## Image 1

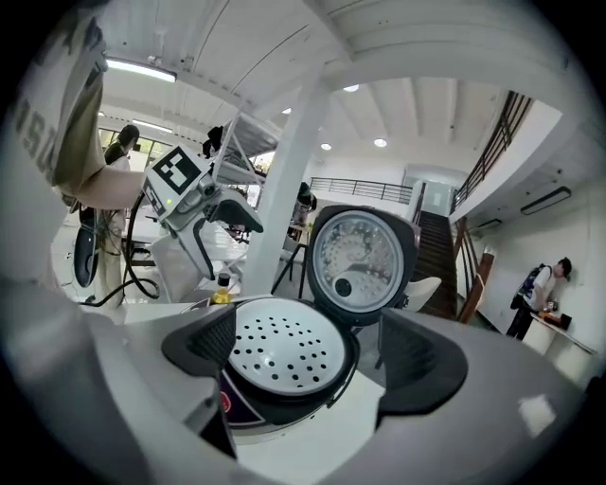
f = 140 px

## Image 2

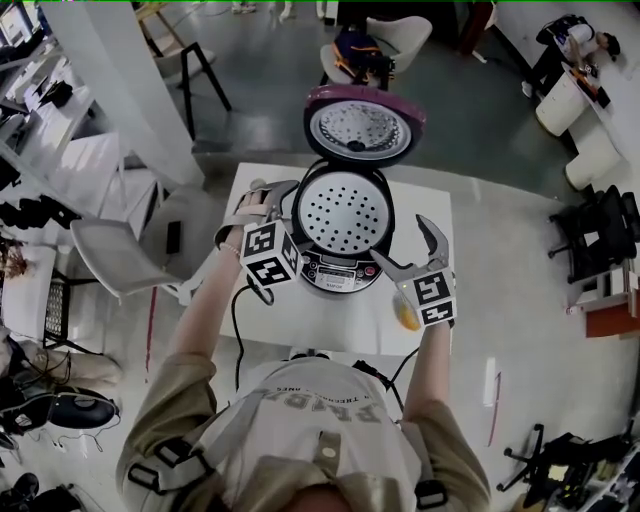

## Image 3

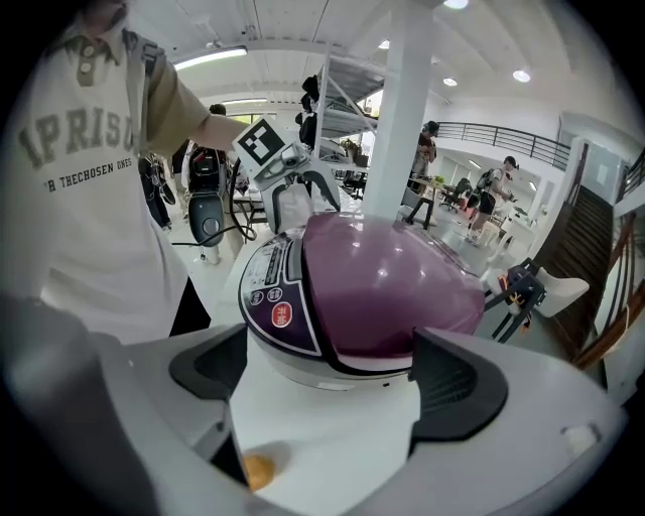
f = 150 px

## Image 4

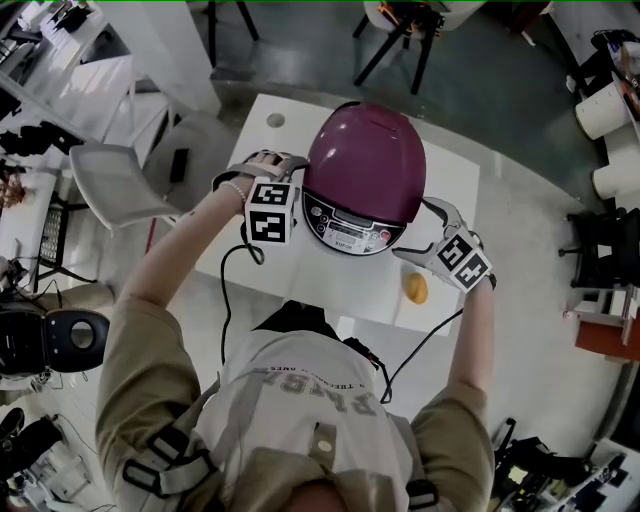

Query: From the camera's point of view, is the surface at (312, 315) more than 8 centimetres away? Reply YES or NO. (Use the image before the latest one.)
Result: YES
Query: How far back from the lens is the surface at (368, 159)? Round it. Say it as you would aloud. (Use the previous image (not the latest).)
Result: one hundred thirty-one centimetres
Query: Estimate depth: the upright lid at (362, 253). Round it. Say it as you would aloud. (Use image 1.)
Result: thirty centimetres
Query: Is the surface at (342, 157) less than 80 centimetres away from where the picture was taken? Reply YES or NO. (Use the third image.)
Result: NO
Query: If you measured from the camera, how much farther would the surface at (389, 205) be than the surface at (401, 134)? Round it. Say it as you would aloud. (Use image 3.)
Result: thirty-two centimetres
